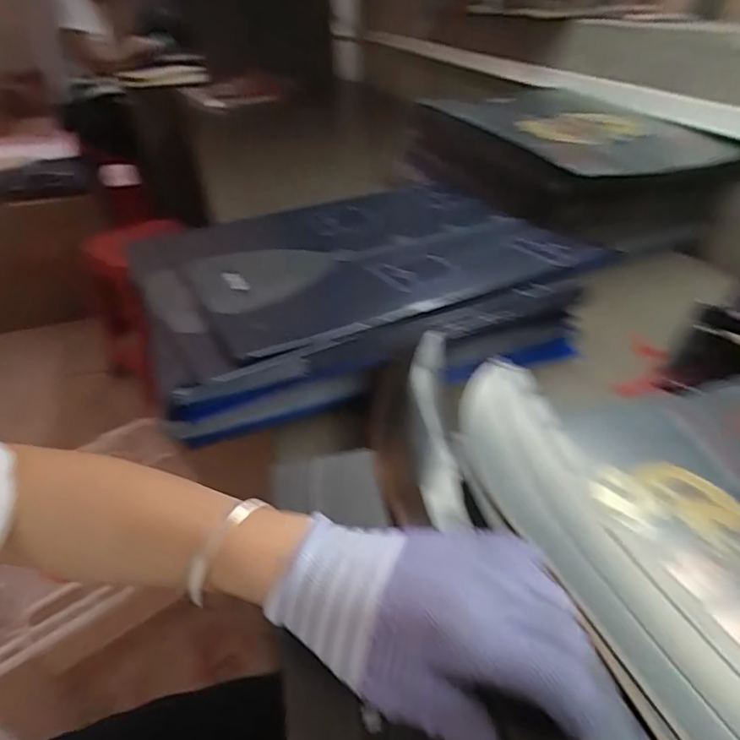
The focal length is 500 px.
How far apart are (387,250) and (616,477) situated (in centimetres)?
31.9

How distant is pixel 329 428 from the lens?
1.499ft

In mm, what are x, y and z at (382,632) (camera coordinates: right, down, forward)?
(5, 105, 201)

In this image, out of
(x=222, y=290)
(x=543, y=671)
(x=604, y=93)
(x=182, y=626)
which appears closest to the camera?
(x=543, y=671)

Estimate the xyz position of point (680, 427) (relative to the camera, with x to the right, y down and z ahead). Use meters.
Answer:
(0.216, 0.040, 0.351)

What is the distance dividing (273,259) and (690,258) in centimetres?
53.9

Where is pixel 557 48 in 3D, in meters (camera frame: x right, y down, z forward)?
(0.357, -0.613, 0.961)

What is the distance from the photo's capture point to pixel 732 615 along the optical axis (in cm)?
25.8

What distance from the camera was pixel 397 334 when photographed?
417 millimetres

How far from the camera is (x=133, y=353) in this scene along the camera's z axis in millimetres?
1934

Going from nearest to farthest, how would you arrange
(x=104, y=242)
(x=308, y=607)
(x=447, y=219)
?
(x=308, y=607) → (x=447, y=219) → (x=104, y=242)

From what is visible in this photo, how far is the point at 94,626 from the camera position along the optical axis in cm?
96.9

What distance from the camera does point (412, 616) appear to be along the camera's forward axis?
196 millimetres

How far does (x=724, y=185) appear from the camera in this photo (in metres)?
0.623

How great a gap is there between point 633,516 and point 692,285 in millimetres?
462

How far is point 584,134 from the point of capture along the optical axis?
71.2 cm

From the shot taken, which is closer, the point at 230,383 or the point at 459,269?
the point at 230,383

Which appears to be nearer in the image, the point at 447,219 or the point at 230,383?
the point at 230,383

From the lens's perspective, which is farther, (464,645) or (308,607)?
(308,607)

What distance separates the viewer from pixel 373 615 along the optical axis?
0.205 m

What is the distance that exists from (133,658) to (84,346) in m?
1.279

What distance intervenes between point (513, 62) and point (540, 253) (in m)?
0.844

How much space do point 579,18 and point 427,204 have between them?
0.552 meters
